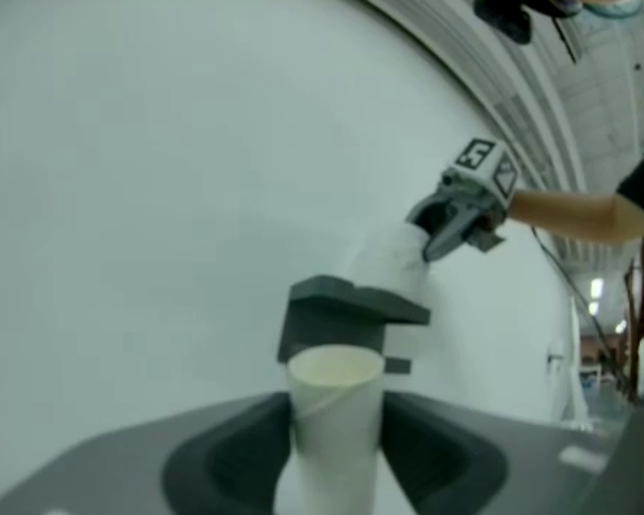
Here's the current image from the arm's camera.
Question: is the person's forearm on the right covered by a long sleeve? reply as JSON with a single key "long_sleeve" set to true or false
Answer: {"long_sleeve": false}

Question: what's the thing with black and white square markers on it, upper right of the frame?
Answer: a hand-worn gripper device

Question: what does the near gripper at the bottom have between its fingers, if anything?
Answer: It's holding a pale, open-topped cylinder that looks like a cup or tube.

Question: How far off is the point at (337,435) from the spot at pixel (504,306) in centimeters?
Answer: The distance is about 81.9 centimetres.

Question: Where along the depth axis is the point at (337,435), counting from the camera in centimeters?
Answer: Depth: 7.0 centimetres.

